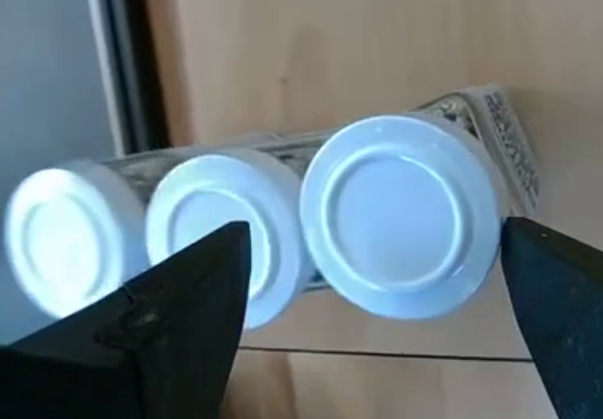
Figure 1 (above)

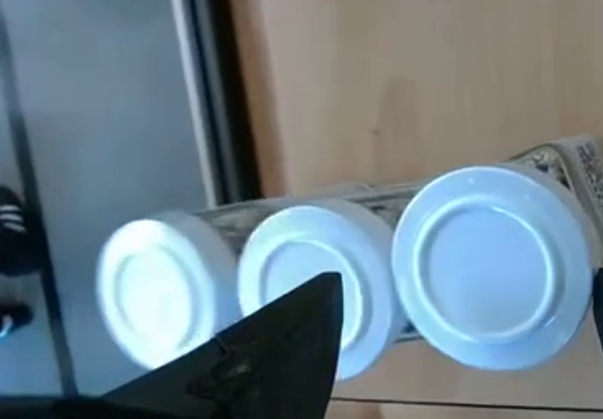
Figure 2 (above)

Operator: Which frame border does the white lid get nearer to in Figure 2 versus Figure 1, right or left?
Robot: right
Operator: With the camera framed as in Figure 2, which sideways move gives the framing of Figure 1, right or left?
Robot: right
